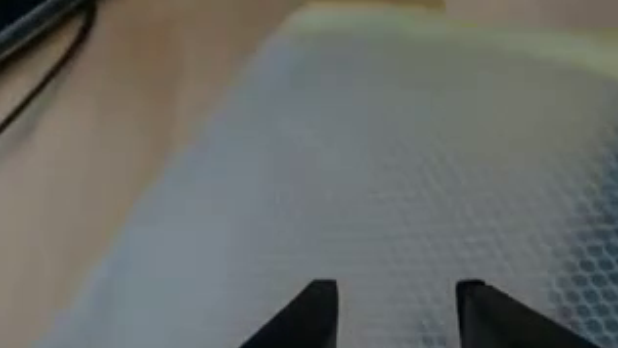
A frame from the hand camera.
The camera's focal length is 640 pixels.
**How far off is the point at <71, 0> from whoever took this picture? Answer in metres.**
The point at <71, 0> sits about 0.386 metres away.

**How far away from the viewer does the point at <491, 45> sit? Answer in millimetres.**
250 millimetres or so.

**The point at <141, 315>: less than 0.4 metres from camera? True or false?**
true

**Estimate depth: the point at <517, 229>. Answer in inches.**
About 7.9 inches.

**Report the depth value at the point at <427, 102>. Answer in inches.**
I'd say 9.7 inches.

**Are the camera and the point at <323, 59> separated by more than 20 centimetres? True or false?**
true

